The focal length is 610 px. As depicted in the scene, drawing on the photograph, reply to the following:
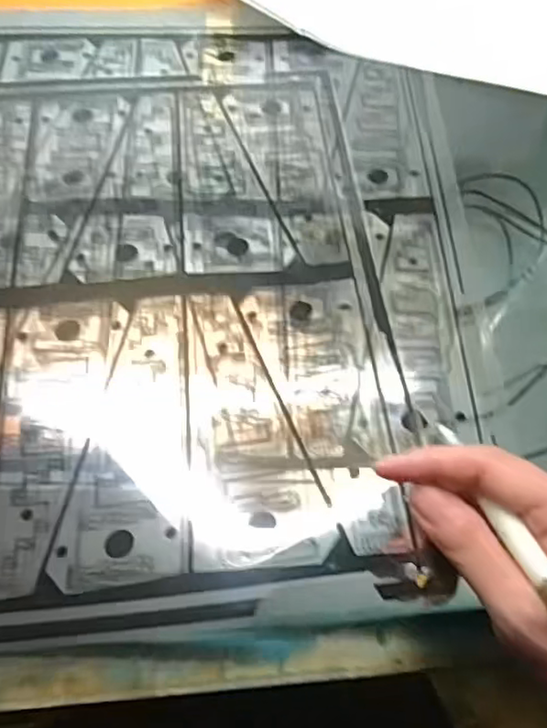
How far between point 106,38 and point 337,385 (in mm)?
323

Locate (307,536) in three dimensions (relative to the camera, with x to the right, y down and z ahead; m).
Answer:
(0.014, 0.074, 0.265)

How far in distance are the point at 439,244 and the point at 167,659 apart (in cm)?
26.9

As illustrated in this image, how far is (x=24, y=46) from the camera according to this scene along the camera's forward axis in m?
0.434

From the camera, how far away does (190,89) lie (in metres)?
0.420

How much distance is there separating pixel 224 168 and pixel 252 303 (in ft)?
0.347

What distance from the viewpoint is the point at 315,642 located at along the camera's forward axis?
274mm

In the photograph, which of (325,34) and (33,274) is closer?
(33,274)

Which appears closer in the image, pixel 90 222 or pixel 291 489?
pixel 291 489

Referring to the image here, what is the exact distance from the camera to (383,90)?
431 millimetres

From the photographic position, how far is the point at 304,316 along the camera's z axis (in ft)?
1.106

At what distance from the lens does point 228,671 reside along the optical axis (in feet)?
0.876

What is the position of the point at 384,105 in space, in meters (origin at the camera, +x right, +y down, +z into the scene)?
(0.077, -0.180, 0.424)

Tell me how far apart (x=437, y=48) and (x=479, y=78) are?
3.9 cm

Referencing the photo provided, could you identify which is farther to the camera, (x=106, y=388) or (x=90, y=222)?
(x=90, y=222)

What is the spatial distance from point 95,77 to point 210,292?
204 millimetres

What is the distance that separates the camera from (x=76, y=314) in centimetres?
33.4

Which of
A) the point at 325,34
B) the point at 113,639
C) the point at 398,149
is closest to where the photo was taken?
the point at 113,639

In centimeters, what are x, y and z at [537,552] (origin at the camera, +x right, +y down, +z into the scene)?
(9.7, 6.9, 23.2)

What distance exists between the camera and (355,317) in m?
0.329

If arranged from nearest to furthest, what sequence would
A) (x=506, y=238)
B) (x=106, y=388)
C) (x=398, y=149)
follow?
1. (x=106, y=388)
2. (x=398, y=149)
3. (x=506, y=238)

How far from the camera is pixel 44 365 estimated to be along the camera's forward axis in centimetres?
31.9

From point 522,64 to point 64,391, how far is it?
39.9 cm
